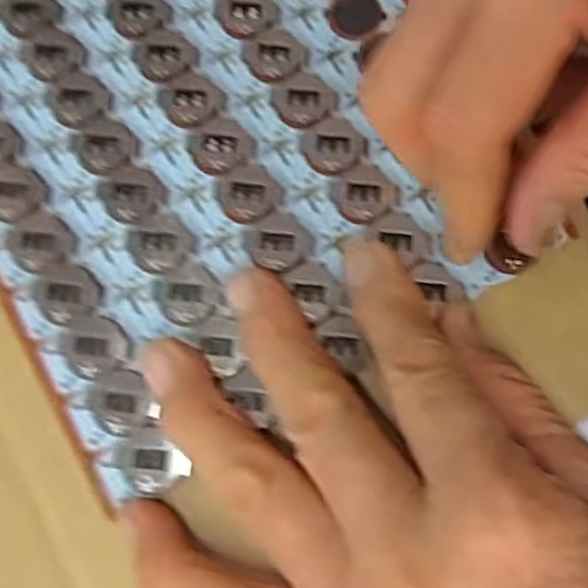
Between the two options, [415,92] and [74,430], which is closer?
[415,92]

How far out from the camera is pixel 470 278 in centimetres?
23.9

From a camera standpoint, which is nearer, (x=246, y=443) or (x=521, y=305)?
(x=246, y=443)

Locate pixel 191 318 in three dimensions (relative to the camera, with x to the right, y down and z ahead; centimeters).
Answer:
(-2.9, 0.7, 23.9)

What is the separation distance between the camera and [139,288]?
0.806 ft

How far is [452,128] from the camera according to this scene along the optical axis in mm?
197

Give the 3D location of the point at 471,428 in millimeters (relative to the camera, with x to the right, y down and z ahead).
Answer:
(40, 30, 183)

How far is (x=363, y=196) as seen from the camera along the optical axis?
0.24 m

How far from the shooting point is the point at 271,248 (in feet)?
0.79

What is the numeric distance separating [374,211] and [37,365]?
0.11m

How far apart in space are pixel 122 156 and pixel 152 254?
0.108ft

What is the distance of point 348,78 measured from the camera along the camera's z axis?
0.26 m

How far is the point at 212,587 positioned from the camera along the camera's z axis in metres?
0.21

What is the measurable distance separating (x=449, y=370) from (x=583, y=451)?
40mm

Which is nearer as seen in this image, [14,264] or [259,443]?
[259,443]

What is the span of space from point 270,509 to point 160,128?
122 mm

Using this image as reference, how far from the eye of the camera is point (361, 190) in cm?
24.4

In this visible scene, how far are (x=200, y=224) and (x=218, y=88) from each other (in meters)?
0.04

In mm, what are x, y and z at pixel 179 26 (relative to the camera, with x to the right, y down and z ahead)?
(-37, -87, 262)

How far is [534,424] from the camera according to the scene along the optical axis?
8.13 inches
